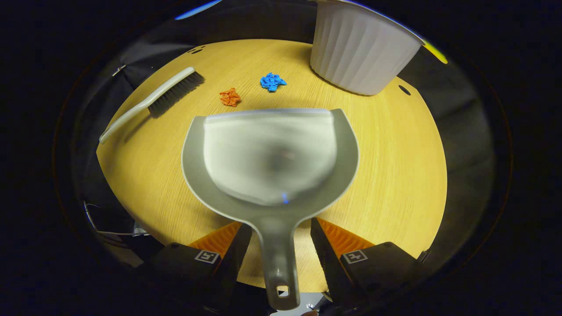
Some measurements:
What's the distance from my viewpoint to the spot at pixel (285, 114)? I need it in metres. I'd estimate 0.173 m.
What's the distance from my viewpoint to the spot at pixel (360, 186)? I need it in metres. I'd estimate 0.175 m.
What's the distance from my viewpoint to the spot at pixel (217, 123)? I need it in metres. I'd estimate 0.171 m.
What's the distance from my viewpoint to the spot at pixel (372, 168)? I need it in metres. I'd estimate 0.185 m.
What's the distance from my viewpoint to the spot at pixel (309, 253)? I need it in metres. I'd estimate 0.142 m.
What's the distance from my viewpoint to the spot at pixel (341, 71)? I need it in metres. I'd estimate 0.188 m.
